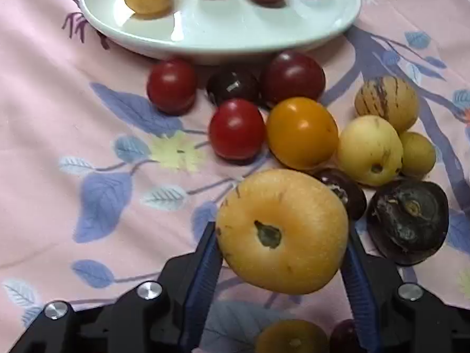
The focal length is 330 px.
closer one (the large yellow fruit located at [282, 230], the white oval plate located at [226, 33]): large yellow fruit
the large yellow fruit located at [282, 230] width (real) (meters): 0.04
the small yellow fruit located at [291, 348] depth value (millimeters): 103
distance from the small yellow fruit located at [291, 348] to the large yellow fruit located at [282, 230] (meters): 0.05
